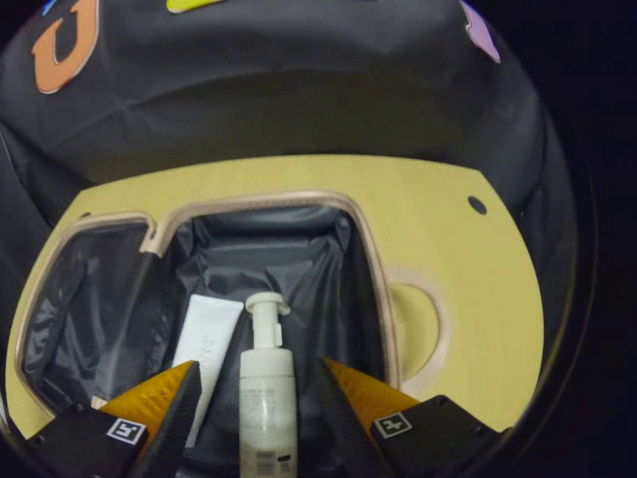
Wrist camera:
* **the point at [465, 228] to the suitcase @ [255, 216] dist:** 30.5 centimetres
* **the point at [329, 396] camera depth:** 11.0 centimetres
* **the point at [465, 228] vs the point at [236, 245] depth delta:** 5.3 centimetres
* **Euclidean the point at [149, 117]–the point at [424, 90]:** 55.1 centimetres
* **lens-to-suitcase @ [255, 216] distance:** 31.1 centimetres
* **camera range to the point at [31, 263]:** 36.5 centimetres
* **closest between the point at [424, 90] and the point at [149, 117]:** The point at [149, 117]
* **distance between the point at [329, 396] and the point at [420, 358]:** 17.9 centimetres
